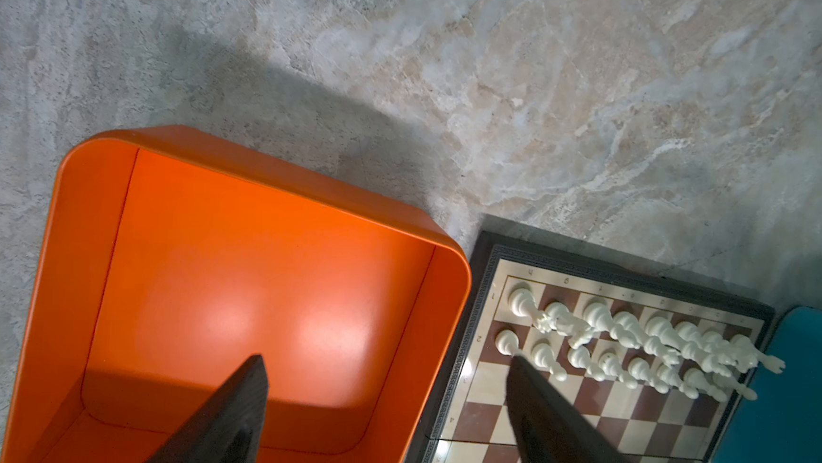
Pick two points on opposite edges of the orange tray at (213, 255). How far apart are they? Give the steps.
True size ≈ 18.3 cm
Edge pixels: (35, 283), (439, 364)
Size in the image = √((439 - 35)² + (364 - 283)²) = 412 px
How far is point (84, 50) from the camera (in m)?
0.16
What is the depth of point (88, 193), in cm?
14.1
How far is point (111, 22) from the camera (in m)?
0.16
